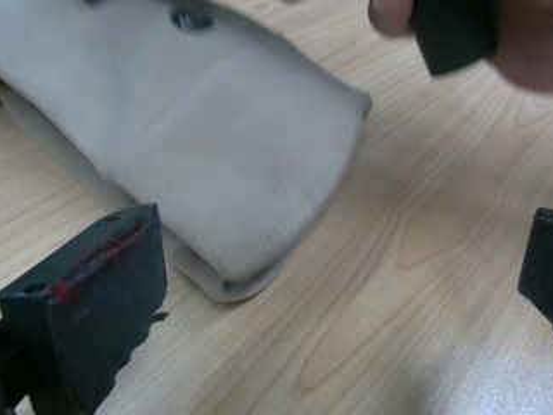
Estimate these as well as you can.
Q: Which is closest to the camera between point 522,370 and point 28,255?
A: point 522,370
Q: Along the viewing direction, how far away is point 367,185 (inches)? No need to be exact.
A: approx. 7 inches
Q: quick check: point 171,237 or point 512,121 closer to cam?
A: point 171,237
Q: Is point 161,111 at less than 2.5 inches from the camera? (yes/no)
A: no
